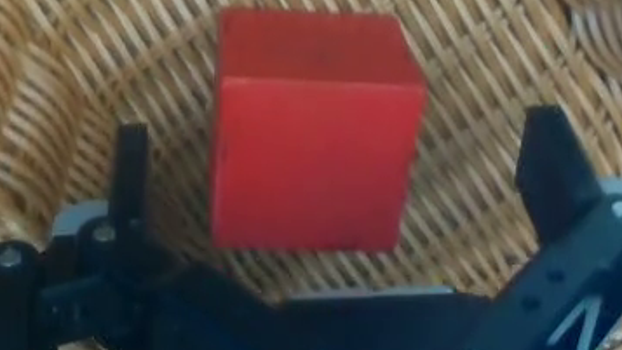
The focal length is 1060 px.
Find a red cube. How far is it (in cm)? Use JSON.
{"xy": [317, 127], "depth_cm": 26.6}
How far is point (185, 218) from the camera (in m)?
0.34
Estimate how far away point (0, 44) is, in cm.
29.5
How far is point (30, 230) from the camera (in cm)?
28.6
